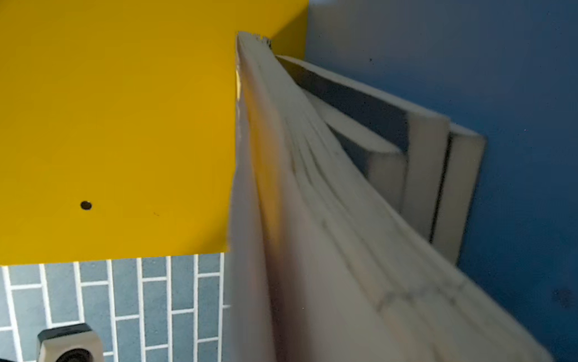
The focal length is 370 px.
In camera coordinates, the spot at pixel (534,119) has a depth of 7.1 cm.
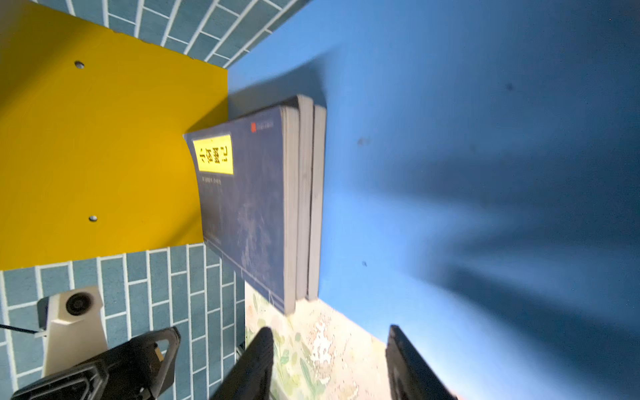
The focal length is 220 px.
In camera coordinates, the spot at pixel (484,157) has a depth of 8.9 cm.
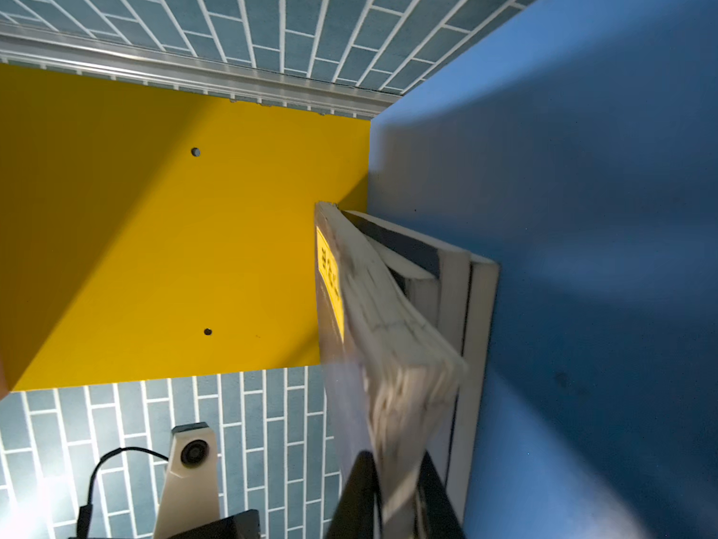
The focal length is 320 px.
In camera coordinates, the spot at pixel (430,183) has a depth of 15.6 cm.
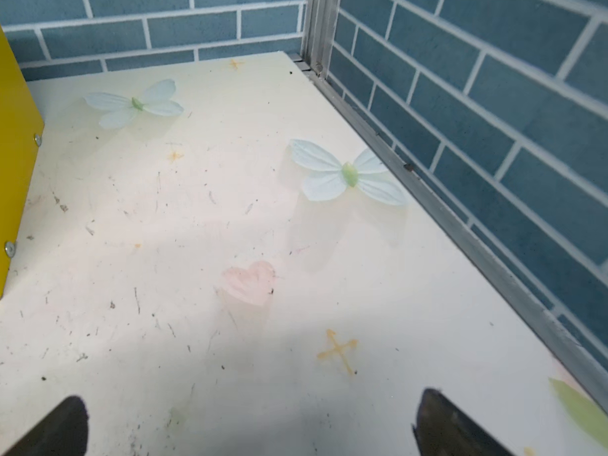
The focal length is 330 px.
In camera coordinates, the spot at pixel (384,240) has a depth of 26.6 cm.
